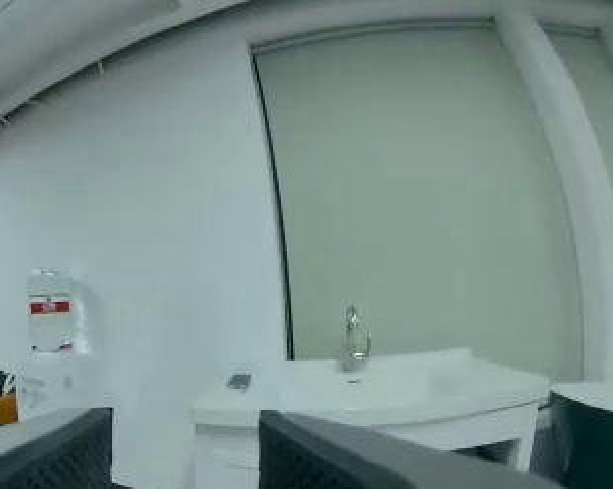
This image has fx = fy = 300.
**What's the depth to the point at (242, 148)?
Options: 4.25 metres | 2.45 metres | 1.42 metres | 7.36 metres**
1.42 metres

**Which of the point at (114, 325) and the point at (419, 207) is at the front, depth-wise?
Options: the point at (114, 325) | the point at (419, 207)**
the point at (114, 325)

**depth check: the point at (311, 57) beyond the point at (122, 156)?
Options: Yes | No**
Yes

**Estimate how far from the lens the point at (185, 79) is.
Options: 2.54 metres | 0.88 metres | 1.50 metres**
1.50 metres

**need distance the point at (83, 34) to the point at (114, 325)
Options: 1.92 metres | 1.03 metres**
1.92 metres

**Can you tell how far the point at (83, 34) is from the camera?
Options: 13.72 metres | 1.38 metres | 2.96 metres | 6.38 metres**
1.38 metres

